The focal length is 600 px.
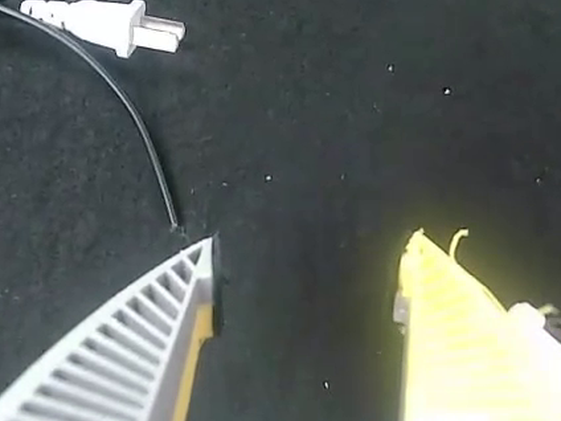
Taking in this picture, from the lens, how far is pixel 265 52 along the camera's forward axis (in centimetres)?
21.6

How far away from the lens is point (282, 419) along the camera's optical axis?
18.7cm

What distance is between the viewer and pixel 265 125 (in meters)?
0.21

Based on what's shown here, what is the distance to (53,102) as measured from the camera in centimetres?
20.3

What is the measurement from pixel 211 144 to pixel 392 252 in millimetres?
71

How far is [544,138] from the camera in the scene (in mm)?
218

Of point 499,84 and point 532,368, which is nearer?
point 532,368

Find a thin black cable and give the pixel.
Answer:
[127, 105]

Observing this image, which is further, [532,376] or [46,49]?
[46,49]

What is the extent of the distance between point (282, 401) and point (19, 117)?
12.6 cm

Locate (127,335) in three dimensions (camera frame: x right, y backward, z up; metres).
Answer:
(-0.024, -0.097, -0.020)

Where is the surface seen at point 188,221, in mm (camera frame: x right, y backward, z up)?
(-30, -198, -4)

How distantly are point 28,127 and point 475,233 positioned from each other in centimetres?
15.5

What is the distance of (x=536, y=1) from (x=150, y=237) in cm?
17.2

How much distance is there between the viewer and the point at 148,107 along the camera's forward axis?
8.12 inches

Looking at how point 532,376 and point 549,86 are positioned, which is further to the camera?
point 549,86

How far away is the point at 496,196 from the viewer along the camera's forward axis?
0.691ft

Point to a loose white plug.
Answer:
(106, 24)

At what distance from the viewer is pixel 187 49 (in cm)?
21.3
